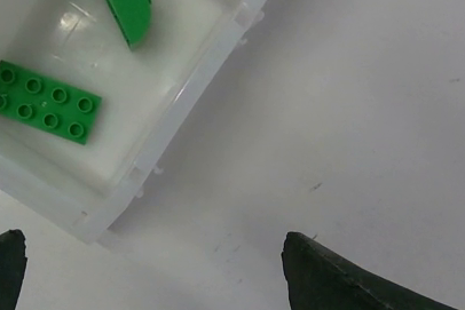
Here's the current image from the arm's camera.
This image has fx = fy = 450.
Q1. Give the horizontal offset in the image from the fingertips to the green brick at 40,102. I need it in centimeters.
A1. 7.3 cm to the left.

Q2. How far forward is the green brick at 40,102, measured from the fingertips along where the gripper points? I need it in centimeters.
A2. 13.0 cm.

